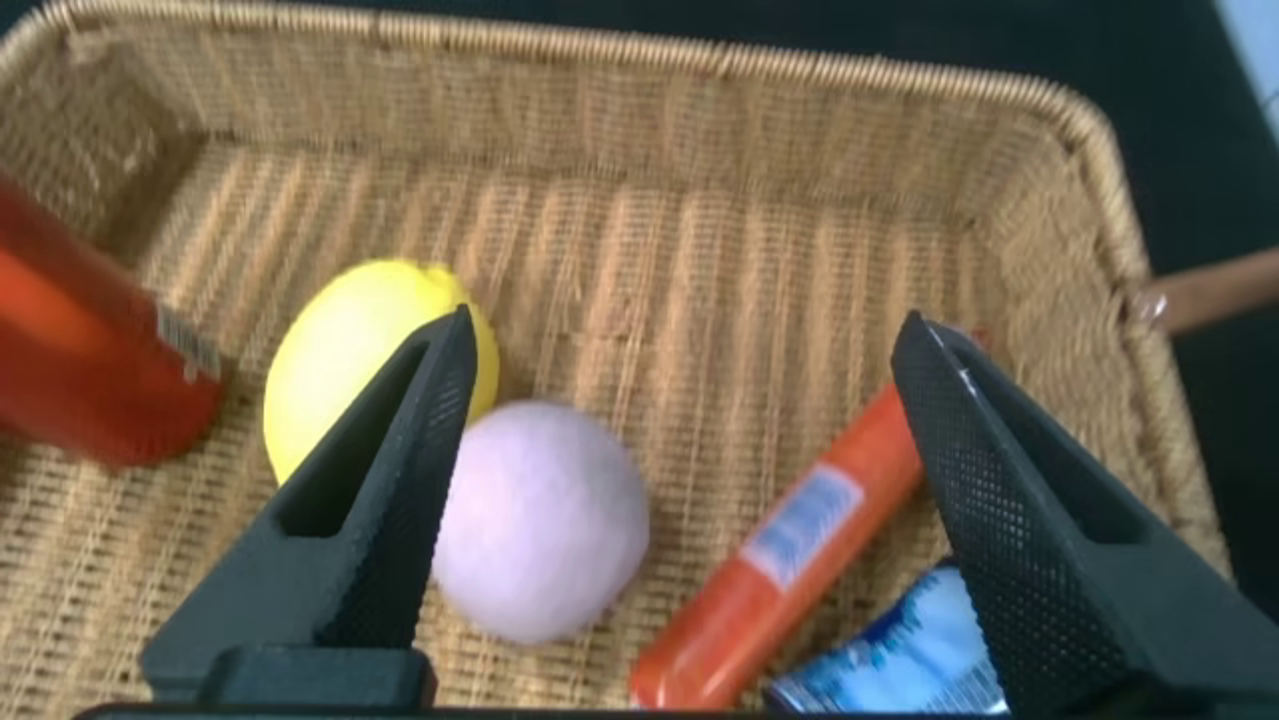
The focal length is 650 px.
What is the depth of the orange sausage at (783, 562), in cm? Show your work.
Actual size ≈ 2.5 cm
Edge pixels: (753, 534), (820, 595)
Apparent size = √((820 - 753)² + (595 - 534)²) = 91 px
Distance = focal length · actual size / apparent size = 650 · 2.5 / 91 = 17.9 cm
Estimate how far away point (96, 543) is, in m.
0.221
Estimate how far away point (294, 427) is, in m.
0.184
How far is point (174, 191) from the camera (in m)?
0.283
